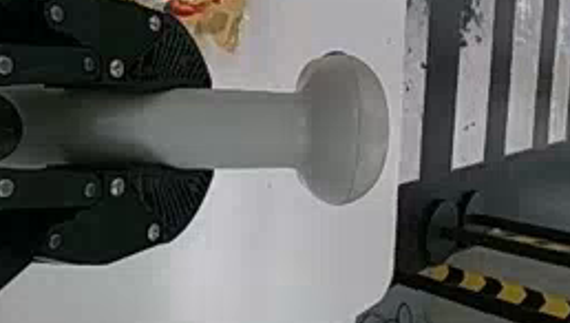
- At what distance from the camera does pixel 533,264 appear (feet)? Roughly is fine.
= 8
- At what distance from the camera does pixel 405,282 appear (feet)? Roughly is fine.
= 5
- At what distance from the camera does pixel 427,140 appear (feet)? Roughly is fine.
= 7
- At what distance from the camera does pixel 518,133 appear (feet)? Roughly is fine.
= 10
